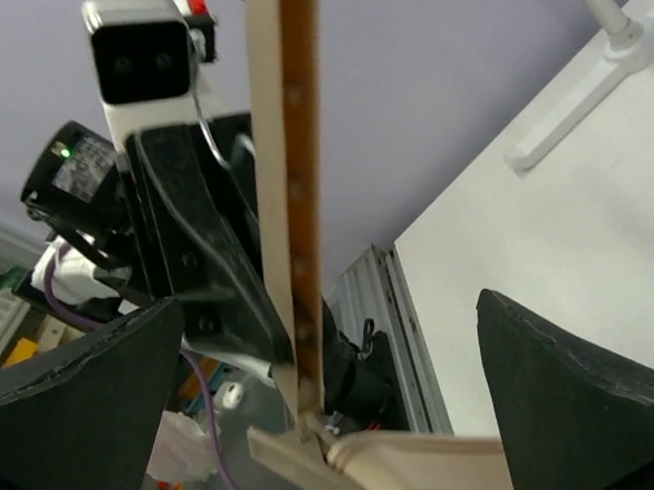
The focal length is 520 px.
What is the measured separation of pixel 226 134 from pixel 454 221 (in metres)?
0.513

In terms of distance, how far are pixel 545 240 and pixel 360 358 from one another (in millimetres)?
275

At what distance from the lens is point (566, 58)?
687 millimetres

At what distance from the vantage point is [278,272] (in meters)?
0.168

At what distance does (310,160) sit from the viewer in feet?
0.468

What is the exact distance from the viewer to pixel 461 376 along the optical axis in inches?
21.33

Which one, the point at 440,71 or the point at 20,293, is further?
the point at 440,71

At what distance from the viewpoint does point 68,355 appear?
0.099 meters

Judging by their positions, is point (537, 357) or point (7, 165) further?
point (7, 165)

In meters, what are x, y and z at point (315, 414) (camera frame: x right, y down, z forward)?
(-0.004, 0.070, 0.214)

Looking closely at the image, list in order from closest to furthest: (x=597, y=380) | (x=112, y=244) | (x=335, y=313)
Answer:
1. (x=597, y=380)
2. (x=112, y=244)
3. (x=335, y=313)

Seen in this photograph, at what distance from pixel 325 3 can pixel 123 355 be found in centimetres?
61.7

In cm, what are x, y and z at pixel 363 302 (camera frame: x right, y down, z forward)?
(5.7, 8.7, 77.9)

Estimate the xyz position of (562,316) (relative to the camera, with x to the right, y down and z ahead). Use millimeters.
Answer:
(222, 68, 473)

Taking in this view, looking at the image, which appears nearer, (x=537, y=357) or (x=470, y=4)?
(x=537, y=357)

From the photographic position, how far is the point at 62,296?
0.523 m

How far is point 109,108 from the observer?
0.244 meters

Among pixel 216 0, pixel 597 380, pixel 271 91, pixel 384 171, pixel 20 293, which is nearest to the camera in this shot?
pixel 597 380

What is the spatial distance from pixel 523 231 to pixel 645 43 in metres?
0.237

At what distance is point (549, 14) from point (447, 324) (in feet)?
1.406

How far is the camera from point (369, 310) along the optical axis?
75.5cm

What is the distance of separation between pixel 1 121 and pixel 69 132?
0.503 m

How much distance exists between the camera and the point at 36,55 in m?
0.649
